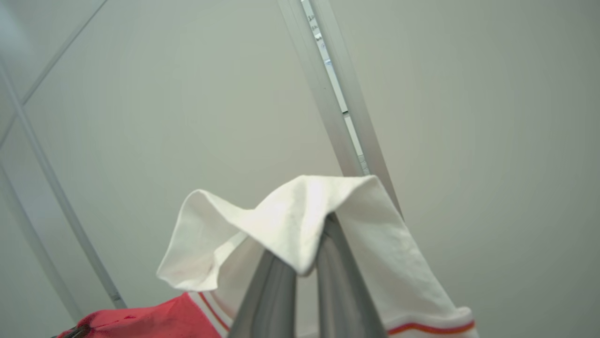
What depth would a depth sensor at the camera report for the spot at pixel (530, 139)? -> Somewhere near 27.4 cm.
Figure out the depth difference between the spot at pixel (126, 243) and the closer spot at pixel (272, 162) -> Around 22.4 cm, I think.
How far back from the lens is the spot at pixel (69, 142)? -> It's 62.9 cm away.
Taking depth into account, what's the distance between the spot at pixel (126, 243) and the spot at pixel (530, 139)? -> The distance is about 87.7 cm.
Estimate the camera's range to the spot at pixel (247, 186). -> I'd estimate 43.1 cm.
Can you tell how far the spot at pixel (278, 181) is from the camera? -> 40.5 cm from the camera.
